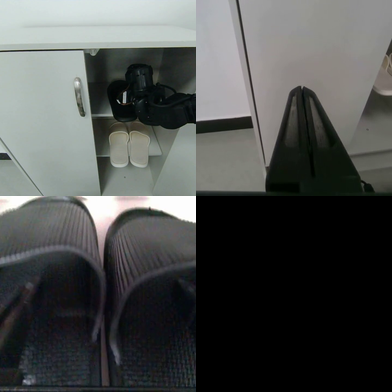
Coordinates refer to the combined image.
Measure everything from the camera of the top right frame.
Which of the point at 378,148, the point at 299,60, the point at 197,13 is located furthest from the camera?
the point at 378,148

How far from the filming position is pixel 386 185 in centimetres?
65.8

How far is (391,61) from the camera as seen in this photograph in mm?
528

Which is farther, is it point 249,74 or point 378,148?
point 378,148

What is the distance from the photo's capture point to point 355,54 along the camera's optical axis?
0.31 m

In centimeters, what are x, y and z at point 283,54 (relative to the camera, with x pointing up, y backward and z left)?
(7.0, -28.3, 1.6)

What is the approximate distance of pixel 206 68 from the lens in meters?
0.60

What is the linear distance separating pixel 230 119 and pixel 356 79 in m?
0.58

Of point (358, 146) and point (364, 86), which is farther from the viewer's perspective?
point (358, 146)

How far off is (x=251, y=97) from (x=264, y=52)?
0.293 feet

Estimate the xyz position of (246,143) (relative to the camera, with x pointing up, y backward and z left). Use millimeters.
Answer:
(-195, -756, 205)

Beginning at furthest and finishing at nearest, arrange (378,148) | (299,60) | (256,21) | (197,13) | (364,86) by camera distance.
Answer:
(378,148) → (197,13) → (364,86) → (299,60) → (256,21)

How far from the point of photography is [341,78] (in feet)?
1.12

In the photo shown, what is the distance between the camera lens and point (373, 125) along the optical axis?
0.67 metres

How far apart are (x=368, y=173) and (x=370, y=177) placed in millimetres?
16

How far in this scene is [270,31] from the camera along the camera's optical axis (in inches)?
10.06

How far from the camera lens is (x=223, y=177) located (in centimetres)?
65.5

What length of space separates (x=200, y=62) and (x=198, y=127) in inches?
12.18

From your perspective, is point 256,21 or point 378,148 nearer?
point 256,21

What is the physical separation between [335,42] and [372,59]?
0.280 feet

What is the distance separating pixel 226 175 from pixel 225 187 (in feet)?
0.15

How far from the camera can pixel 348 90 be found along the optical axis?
1.198 feet

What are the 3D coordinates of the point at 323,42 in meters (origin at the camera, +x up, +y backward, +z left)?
(0.089, -0.284, -0.047)
